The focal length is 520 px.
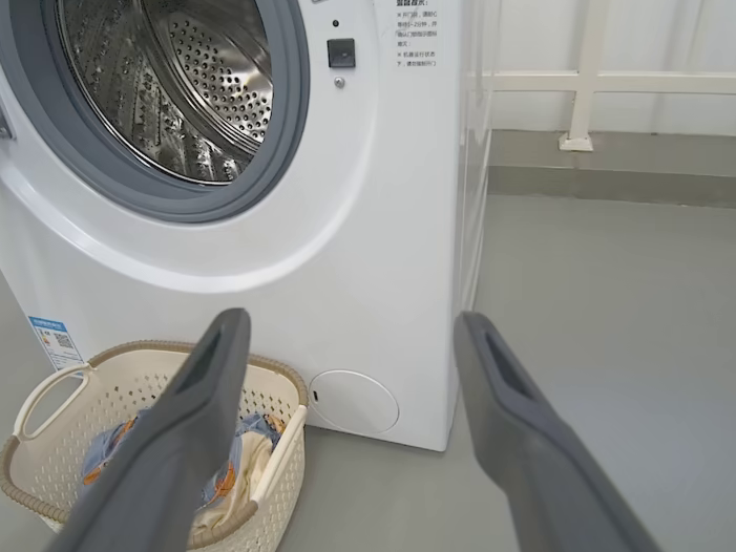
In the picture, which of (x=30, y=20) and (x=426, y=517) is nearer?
(x=30, y=20)

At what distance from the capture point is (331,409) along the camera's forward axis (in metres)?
0.601

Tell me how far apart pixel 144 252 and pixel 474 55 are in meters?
0.399

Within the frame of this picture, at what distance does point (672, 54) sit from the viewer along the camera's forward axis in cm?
103.6

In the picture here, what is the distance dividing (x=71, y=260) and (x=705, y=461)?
0.739 meters

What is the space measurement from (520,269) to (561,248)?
0.349ft

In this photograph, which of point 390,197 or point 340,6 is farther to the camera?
point 390,197

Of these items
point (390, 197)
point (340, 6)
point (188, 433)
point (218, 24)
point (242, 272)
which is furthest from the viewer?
point (218, 24)

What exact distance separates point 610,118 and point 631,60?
0.494 feet

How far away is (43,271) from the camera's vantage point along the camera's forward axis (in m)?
0.609

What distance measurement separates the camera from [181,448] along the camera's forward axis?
73 mm

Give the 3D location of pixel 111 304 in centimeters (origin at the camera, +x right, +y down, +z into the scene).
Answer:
(-30.7, 3.5, 60.6)

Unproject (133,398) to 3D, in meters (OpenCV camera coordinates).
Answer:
(-0.280, 0.146, 0.614)

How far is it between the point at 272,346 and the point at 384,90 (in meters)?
0.311

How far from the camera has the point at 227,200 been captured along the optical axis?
49.2 cm

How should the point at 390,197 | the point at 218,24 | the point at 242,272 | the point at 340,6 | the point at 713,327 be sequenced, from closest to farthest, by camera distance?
the point at 340,6 < the point at 390,197 < the point at 242,272 < the point at 218,24 < the point at 713,327

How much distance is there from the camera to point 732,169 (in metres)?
1.040

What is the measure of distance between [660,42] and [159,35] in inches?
37.55

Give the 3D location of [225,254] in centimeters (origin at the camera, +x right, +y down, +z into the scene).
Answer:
(-14.9, -2.3, 53.2)

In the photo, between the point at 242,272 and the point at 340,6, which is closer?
the point at 340,6

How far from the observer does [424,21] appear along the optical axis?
0.339 m

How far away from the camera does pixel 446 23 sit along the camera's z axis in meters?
0.337

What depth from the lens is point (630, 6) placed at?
100.7 cm
